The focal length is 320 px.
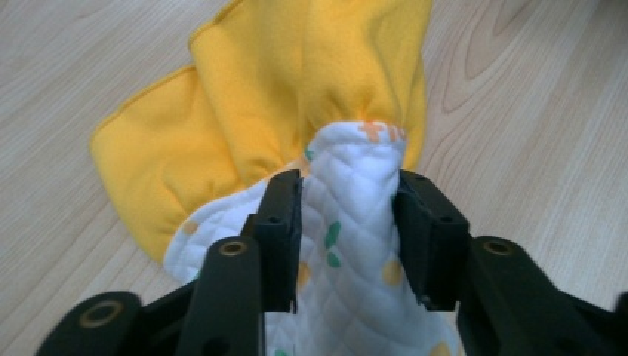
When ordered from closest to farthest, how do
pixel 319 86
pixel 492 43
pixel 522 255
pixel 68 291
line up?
pixel 522 255 < pixel 319 86 < pixel 68 291 < pixel 492 43

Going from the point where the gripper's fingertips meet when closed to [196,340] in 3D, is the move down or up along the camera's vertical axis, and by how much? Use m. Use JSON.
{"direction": "down", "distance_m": 0.017}

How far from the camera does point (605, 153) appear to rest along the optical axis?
182 millimetres

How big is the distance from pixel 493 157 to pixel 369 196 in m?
0.125

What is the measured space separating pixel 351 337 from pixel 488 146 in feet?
0.467

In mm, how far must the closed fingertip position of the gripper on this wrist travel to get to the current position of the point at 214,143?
90

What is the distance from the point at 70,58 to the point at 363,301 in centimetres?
22.2

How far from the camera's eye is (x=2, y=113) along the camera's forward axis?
0.184m

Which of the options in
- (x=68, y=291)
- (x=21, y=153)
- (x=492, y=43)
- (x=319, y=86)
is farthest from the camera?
(x=492, y=43)

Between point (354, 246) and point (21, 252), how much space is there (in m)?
0.178

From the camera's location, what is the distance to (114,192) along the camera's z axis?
0.530 feet

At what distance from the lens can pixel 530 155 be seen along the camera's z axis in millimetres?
181

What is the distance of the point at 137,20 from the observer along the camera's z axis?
0.666 feet

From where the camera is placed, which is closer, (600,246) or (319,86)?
(319,86)

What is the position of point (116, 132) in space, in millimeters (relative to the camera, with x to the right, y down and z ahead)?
(-105, -24, 170)

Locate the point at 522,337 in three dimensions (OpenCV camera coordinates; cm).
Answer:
(3.1, 2.4, 4.8)

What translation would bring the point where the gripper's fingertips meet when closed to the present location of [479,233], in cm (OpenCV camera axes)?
(7.7, 2.2, 5.5)

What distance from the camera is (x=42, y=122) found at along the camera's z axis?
0.600 feet

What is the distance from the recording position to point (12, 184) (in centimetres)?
17.3

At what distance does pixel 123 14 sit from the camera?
204 mm

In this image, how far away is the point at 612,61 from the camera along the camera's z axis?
0.651 ft

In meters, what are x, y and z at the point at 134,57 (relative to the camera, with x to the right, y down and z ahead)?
(-0.110, -0.074, 0.195)

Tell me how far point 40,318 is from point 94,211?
5.4 centimetres

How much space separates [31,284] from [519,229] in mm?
250

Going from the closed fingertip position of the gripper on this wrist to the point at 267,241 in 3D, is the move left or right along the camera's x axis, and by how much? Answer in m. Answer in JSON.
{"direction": "left", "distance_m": 0.020}

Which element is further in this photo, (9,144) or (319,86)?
(9,144)

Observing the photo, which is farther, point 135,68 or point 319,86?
point 135,68
